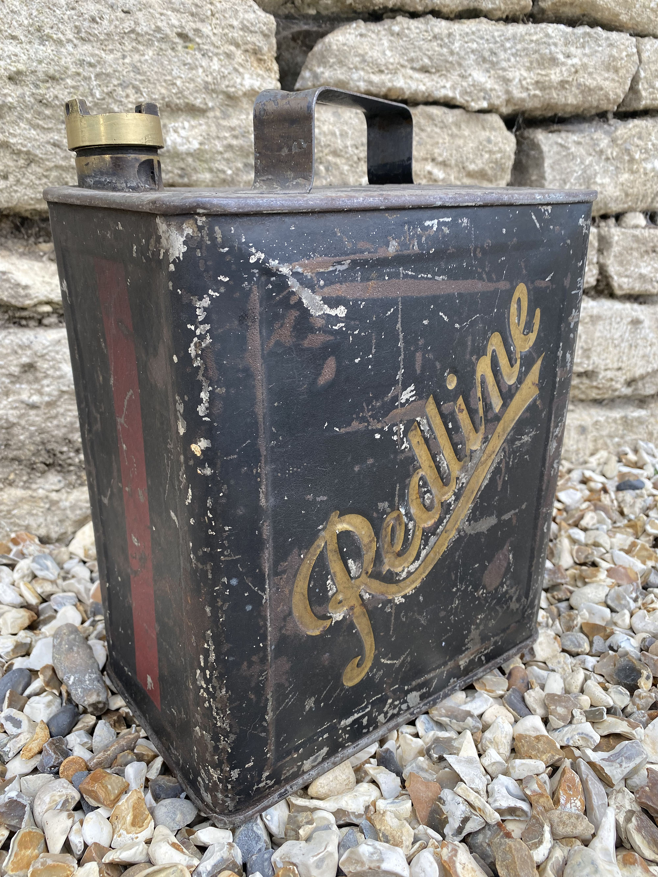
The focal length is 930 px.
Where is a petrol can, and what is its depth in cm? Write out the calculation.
Pixel: (308, 436)
Edges: (287, 793), (318, 88)
Apparent size = √((318 − 287)² + (793 − 88)²) = 706 px
True size ≈ 32.3 cm
Distance from the camera = focal length × true size ÷ apparent size = 930 × 32.3 ÷ 706 = 42.5 cm
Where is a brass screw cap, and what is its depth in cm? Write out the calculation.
Pixel: (112, 127)
Edges: (67, 125), (162, 129)
Apparent size = √((162 − 67)² + (129 − 125)²) = 95 px
True size ≈ 4.3 cm
Distance from the camera = focal length × true size ÷ apparent size = 930 × 4.3 ÷ 95 = 42.1 cm
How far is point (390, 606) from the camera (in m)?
0.459
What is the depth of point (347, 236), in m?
0.384
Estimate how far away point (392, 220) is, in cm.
39.6
